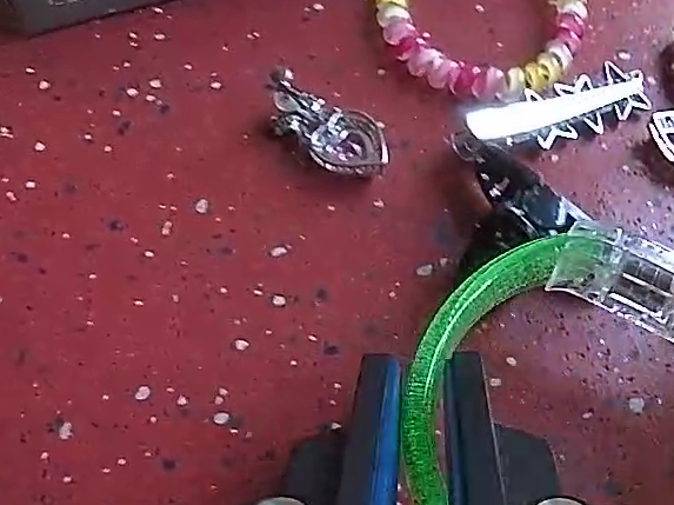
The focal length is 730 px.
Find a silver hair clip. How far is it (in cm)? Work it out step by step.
Position in the image: (347, 144)
Edge pixels: (272, 100), (386, 165)
Apparent span = √((386 - 272)² + (165 - 100)²) = 131 px
True span ≈ 3.4 cm
Depth = focal length · true span / apparent span = 730 · 3.4 / 131 = 18.9 cm
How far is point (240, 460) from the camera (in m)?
0.14
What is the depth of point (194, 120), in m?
0.18
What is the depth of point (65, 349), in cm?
14.2
